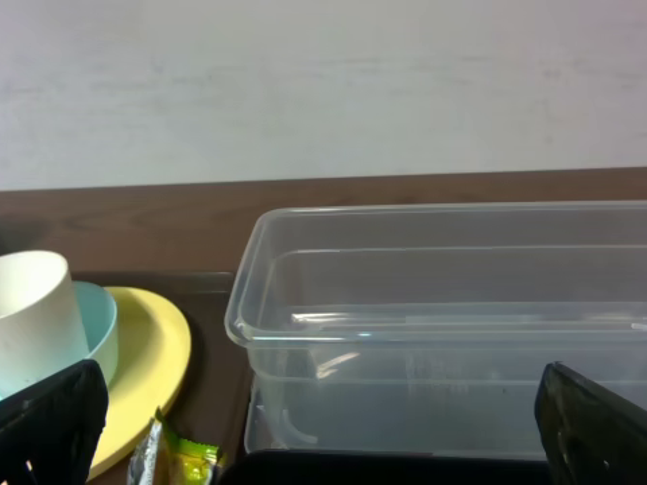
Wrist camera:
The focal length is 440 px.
camera to pixel [452, 324] distance pls
(Unit: inches) Answer in JSON.
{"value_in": 13.4}
Compare the depth of pixel [382, 422] and pixel [166, 82]; which is closer to the camera? Answer in JSON.
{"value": "pixel [382, 422]"}
What's the depth of pixel [636, 402] in this frame, in inches? Answer in JSON.
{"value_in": 8.8}
How far into the scene is pixel [173, 204], counting from the camera, in inches? Answer in JSON.
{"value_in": 22.3}
